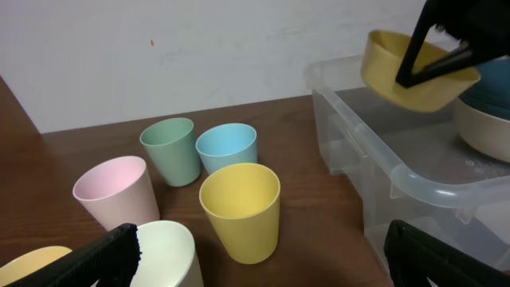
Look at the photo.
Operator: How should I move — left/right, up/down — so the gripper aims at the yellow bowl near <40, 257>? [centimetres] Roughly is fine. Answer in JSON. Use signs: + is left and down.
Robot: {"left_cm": 18, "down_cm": 11}
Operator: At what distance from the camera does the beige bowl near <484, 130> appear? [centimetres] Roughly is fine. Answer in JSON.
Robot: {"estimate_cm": 30}
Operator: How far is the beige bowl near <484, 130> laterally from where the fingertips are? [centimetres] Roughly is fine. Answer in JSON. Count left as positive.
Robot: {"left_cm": -27}
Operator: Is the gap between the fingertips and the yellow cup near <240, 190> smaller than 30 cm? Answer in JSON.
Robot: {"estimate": true}
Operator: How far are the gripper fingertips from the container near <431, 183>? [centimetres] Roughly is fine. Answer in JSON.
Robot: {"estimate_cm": 11}
